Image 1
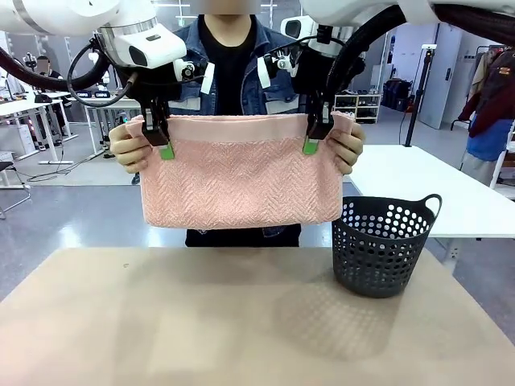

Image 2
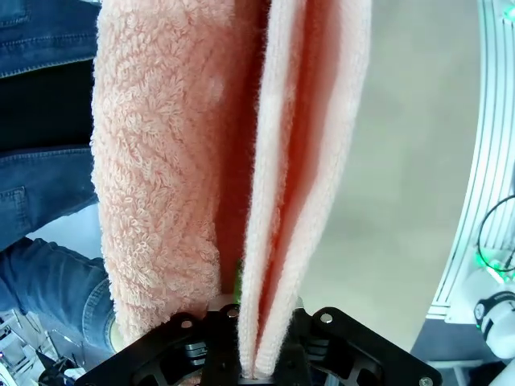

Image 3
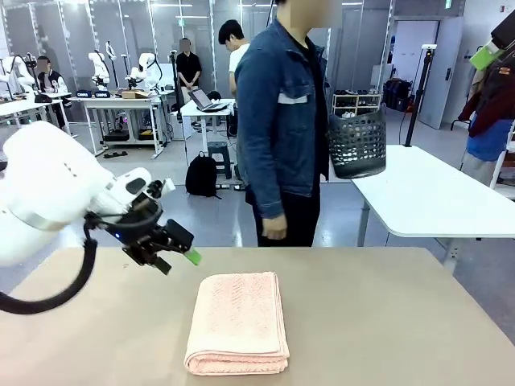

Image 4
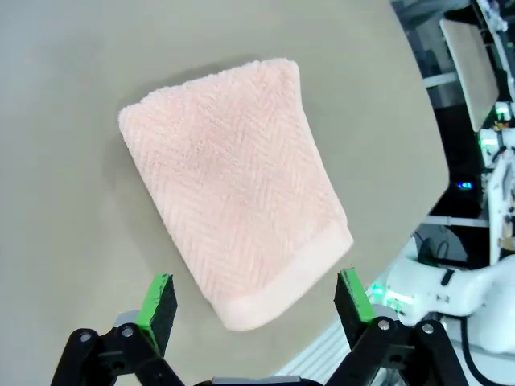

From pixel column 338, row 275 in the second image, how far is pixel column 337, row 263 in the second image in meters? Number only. 0.029
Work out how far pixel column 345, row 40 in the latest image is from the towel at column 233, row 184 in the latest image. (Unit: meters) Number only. 0.376
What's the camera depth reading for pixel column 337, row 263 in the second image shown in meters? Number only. 0.557
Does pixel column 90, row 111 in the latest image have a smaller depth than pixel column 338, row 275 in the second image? yes
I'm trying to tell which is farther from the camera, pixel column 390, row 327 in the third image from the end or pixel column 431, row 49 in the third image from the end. pixel column 390, row 327 in the third image from the end
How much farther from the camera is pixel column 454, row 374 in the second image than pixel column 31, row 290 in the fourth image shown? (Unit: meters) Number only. 1.213
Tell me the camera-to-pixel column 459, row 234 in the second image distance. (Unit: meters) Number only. 0.601
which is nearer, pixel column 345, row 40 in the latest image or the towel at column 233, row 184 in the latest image towel at column 233, row 184 in the latest image
